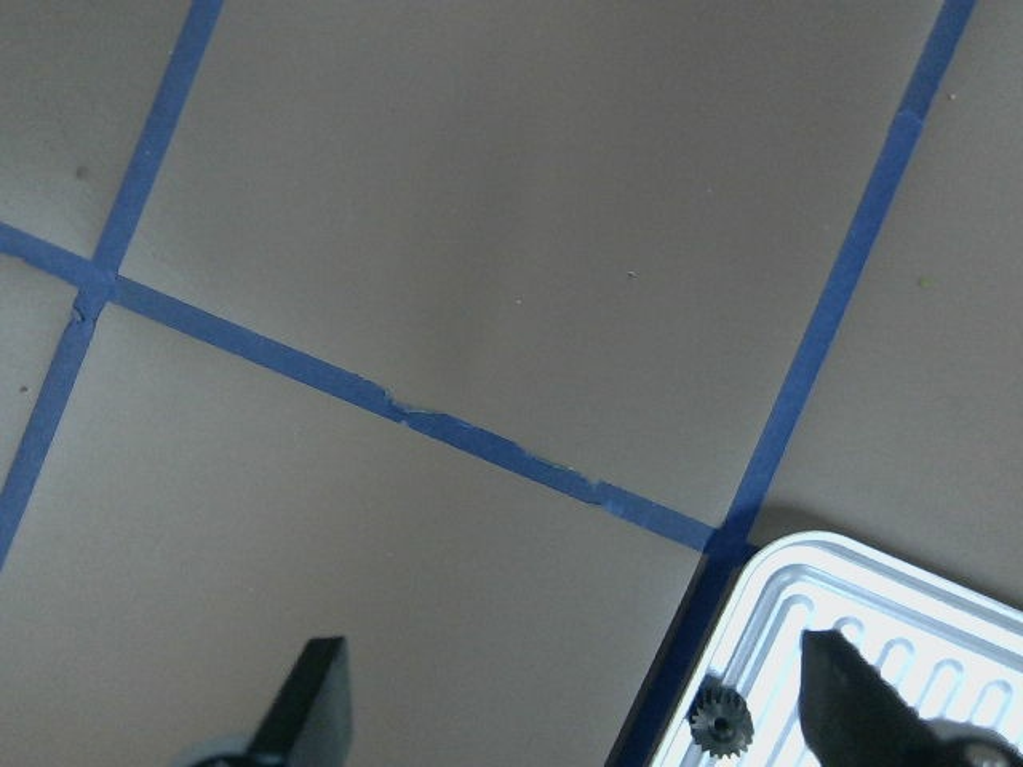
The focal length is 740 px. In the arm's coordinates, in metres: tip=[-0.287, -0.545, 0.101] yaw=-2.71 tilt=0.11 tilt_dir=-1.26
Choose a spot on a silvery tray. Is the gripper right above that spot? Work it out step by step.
Silvery tray: at (895, 641)
Going straight down, the gripper lands at: (545, 544)
Offset right in the image ≈ 0.126 m
Offset up in the image ≈ -0.037 m
Image right, in the arm's axes = (cos(yaw), sin(yaw)) = (cos(-2.71), sin(-2.71)) = (-0.908, -0.418)
Image up, in the arm's axes = (-sin(yaw), cos(yaw)) = (0.418, -0.908)
Move = offset right × image right + offset up × image up = 0.126 × (-0.908, -0.418) + (-0.037) × (0.418, -0.908) = (-0.130, -0.019) m
New position = tip + move = (-0.287, -0.545) + (-0.130, -0.019) = (-0.417, -0.564) m
Length of the move = √((-0.130)² + (-0.019)²) = 0.131 m
Lined up (within 0.02 m)? 0.131 ≥ 0.02, so no
